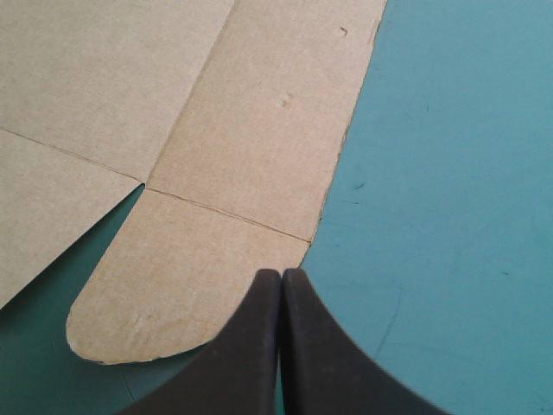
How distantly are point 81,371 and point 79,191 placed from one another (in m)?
0.094

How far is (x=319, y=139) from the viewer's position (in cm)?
26.0

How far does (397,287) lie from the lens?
0.224 metres

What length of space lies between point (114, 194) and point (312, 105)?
5.12 inches

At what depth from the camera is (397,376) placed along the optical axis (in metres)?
0.207

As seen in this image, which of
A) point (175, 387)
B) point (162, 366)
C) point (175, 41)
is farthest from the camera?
point (175, 41)

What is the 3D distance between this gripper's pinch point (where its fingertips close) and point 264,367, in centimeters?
5.0

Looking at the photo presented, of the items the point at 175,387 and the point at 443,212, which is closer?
the point at 175,387

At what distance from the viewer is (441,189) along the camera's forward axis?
9.78 inches

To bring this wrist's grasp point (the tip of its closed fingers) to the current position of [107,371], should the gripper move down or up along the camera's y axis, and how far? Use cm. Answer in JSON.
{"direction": "down", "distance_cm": 5.5}

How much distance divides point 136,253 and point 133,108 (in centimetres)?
9.3

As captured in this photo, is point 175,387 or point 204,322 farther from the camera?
point 204,322

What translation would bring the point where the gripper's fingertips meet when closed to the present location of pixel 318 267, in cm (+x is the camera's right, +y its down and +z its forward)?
(2.1, 1.1, 10.5)

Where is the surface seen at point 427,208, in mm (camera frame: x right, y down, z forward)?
(86, 12, 243)

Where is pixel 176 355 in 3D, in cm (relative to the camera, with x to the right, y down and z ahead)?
(-4.8, 8.1, 20.8)

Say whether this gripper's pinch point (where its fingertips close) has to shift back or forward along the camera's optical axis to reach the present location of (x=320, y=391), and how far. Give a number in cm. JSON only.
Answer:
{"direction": "back", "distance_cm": 5.7}

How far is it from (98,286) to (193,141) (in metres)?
0.096

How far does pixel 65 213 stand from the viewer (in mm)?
235

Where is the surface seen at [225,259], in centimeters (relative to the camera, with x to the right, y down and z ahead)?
(-2.7, 3.9, 22.7)

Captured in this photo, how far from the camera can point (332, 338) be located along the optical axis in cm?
8.3

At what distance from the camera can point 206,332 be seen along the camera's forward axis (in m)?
0.211

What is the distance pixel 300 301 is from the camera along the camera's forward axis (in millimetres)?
98

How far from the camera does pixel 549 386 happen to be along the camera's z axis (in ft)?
0.680

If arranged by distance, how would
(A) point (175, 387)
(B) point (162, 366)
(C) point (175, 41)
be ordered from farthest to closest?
(C) point (175, 41) > (B) point (162, 366) > (A) point (175, 387)

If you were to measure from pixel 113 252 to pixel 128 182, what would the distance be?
41 mm

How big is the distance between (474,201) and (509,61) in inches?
4.35
